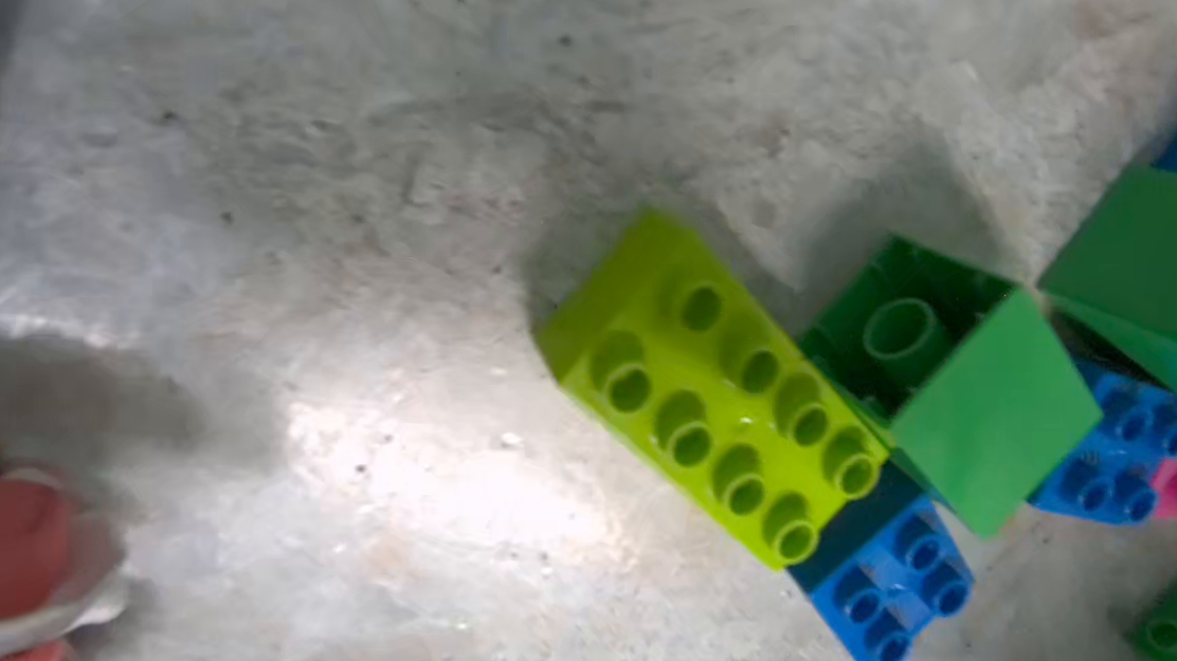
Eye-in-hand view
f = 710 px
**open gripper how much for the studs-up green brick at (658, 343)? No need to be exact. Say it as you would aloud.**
Three centimetres.

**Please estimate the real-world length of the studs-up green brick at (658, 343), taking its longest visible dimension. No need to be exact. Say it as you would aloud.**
Six centimetres.

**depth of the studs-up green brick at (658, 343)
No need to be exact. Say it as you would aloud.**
Twelve centimetres.

